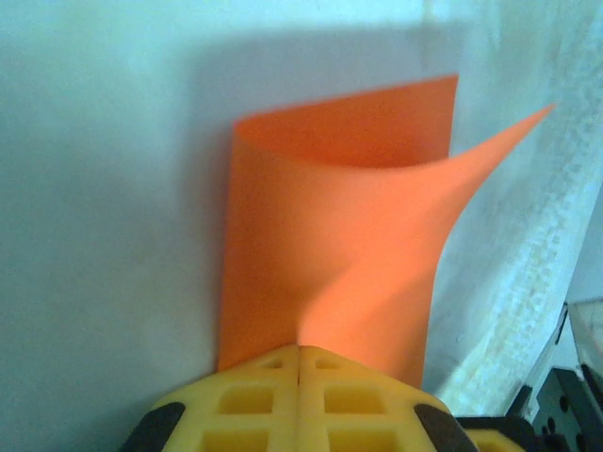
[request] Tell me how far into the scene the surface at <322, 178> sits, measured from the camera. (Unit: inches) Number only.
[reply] 3.2
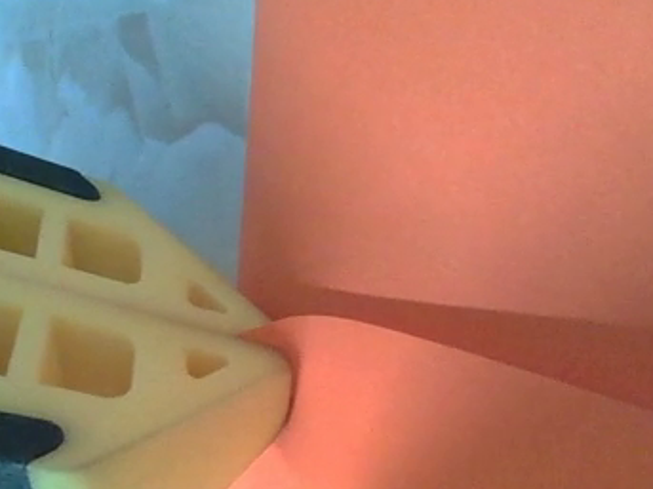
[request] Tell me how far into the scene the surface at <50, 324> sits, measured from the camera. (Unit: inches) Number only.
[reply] 3.4
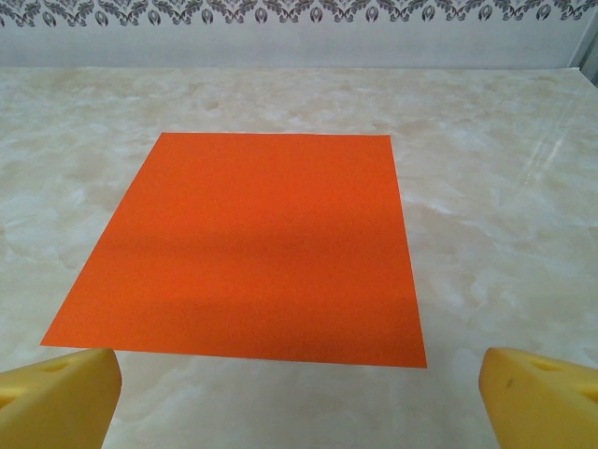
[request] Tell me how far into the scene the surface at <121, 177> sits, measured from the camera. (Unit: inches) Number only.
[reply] 11.0
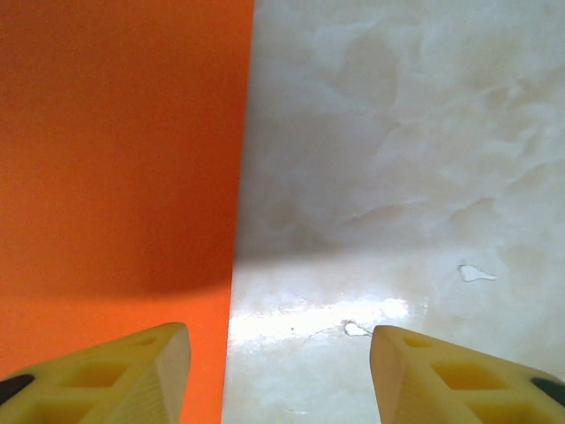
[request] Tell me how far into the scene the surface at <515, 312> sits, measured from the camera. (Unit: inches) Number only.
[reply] 5.7
